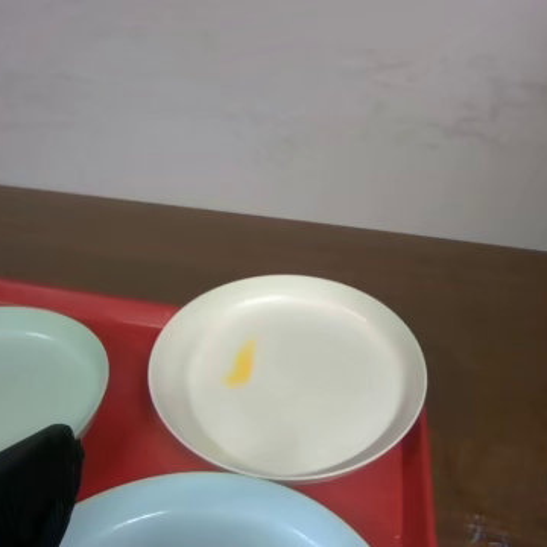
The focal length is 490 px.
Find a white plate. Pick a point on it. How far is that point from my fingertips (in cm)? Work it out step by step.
Where the fingertips would meet: at (312, 452), depth: about 9.5 cm
White plate: at (287, 373), depth: about 35.6 cm
Forward = object depth - fingertip depth = 35.6 - 9.5 = 26.1 cm
Right of the fingertips: about -1.8 cm
Down from the fingertips: about 3.8 cm
Distance = sqrt(forward^2 + right^2 + down^2) = sqrt(26.1^2 + (-1.8)^2 + 3.8^2) = 26.4 cm
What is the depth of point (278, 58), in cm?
54.3
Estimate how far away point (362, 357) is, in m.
0.374
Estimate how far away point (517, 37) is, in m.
0.512
